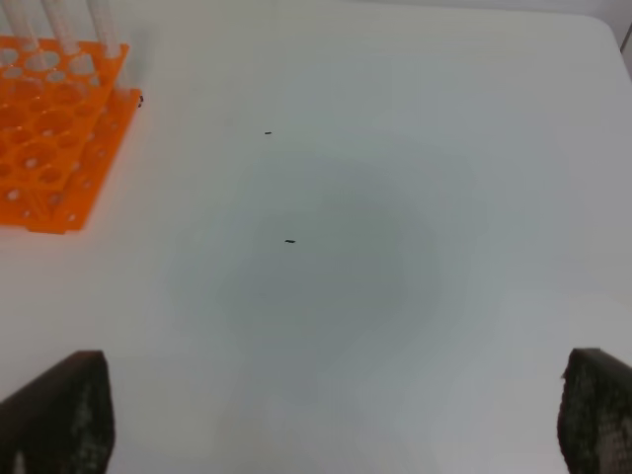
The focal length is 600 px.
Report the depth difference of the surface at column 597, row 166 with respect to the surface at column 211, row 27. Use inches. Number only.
-4.9
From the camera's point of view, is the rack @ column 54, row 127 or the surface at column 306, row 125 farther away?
surface at column 306, row 125
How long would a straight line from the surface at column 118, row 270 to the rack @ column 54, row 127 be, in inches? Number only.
5.0
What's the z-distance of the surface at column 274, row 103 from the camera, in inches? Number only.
22.5
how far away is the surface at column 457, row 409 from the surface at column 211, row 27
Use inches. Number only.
18.6
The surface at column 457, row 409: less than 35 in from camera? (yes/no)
yes
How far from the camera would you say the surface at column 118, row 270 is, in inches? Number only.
17.6
